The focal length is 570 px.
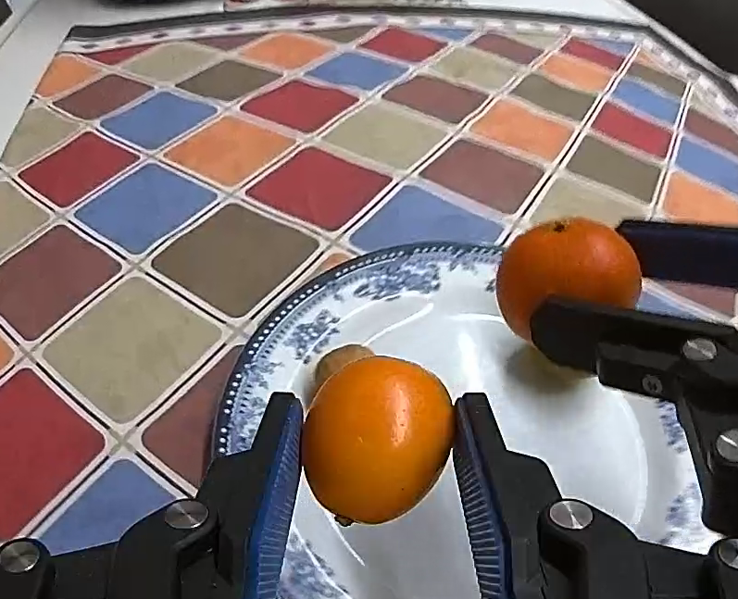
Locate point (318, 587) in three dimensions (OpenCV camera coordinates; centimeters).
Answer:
(-1.8, 9.9, 17.7)

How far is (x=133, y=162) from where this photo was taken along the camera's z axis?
1.142 feet

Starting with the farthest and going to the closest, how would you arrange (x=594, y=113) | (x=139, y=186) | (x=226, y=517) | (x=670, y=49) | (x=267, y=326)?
(x=670, y=49) → (x=594, y=113) → (x=139, y=186) → (x=267, y=326) → (x=226, y=517)

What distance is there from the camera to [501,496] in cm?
8.6

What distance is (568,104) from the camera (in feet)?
1.454

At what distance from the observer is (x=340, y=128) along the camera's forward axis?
388mm

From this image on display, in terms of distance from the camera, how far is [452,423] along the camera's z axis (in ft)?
0.386

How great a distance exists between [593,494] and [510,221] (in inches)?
6.85

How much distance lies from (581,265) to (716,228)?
0.138 feet

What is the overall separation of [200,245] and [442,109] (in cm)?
22.0

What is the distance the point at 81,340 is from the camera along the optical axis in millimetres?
251

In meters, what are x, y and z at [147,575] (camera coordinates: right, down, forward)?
(-0.030, 0.037, 0.066)

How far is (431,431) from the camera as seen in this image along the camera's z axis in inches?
4.40

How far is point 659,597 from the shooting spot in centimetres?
6.4

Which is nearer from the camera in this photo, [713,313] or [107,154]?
[713,313]

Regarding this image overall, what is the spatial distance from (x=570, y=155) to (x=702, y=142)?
16.0 centimetres

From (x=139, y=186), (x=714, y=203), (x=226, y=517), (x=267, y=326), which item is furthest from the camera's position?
(x=714, y=203)

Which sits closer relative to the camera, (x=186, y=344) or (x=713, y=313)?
(x=186, y=344)

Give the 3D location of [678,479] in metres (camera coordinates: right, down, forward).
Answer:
(0.132, 0.079, 0.210)

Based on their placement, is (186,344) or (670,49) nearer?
(186,344)

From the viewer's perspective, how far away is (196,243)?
0.301 metres

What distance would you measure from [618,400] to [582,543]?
0.192 m
